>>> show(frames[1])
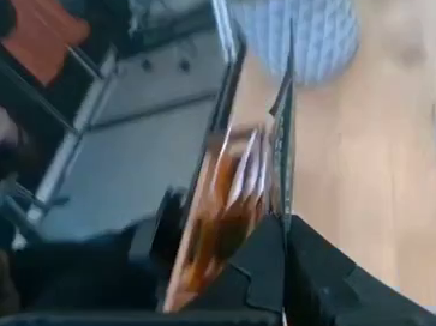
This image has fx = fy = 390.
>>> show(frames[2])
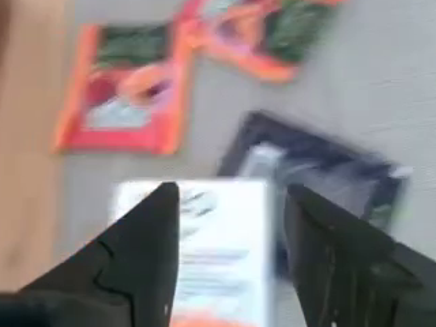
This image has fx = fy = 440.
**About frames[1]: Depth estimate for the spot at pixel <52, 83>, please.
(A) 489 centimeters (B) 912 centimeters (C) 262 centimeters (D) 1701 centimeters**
C

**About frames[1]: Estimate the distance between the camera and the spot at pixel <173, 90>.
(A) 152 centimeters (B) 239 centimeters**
B

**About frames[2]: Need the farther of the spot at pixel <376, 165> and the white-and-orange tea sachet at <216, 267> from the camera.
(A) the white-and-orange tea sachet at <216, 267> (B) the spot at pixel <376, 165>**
B

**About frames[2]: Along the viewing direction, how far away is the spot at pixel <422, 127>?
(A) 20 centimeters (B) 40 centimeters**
A

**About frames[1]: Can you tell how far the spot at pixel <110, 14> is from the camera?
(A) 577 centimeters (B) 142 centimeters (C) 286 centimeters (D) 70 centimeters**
D

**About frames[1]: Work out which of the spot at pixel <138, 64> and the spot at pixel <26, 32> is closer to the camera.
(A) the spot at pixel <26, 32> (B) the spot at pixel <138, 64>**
A

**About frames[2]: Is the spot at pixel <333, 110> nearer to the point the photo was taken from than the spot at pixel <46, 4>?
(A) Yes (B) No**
A

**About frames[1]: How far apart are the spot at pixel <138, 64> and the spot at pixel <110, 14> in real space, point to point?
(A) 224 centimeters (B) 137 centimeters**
A

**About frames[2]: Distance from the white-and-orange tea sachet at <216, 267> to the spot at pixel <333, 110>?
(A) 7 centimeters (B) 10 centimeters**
B

